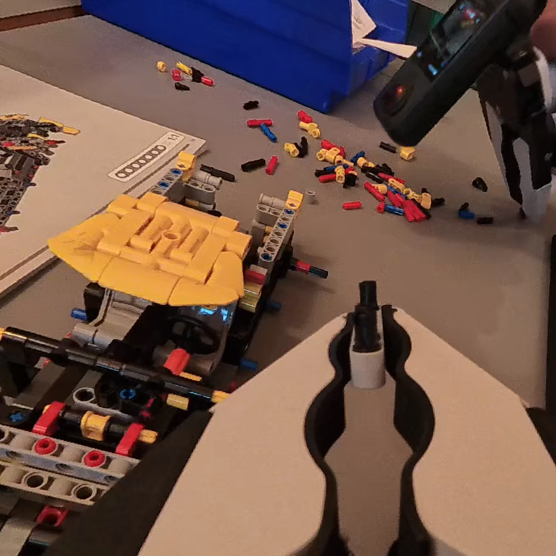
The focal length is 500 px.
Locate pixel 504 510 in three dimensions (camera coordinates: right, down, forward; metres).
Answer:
(0.033, 0.035, 0.065)

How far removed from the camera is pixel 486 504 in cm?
6.7

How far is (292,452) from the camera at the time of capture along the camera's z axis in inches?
3.25

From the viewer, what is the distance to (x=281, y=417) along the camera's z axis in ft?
0.30

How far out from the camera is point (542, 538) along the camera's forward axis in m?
0.06

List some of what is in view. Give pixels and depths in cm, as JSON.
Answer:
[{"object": "scattered loose pins", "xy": [361, 177], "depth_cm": 43.9}, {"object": "white sleeve", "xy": [366, 361], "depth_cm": 11.9}]

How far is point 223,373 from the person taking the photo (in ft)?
0.78

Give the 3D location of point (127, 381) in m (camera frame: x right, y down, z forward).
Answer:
(-0.054, 0.040, 0.196)

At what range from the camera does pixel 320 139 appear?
481mm

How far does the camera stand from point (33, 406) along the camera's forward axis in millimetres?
211

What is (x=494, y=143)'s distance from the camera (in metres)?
0.41

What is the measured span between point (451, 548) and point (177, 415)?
0.16 metres

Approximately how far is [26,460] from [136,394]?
0.129ft
